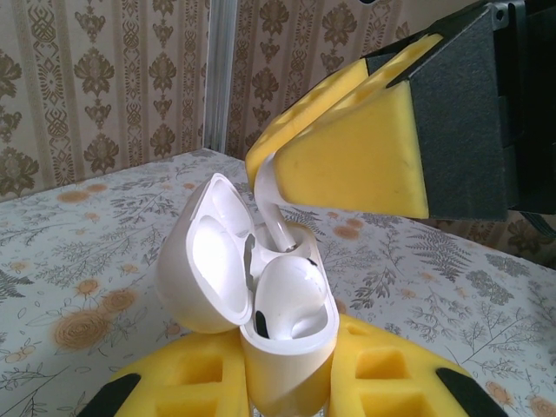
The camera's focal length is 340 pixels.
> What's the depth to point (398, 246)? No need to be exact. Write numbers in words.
fifty-one centimetres
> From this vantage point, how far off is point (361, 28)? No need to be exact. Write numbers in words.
sixty centimetres
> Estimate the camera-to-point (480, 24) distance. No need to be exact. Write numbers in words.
eight centimetres
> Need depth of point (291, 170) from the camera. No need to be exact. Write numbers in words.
nine centimetres
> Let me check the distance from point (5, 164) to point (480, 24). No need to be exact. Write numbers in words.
fifty-nine centimetres
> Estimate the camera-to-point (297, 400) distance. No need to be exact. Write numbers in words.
seven centimetres
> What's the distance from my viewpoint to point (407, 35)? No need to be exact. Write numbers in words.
fifty-seven centimetres
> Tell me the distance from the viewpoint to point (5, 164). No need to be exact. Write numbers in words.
forty-seven centimetres
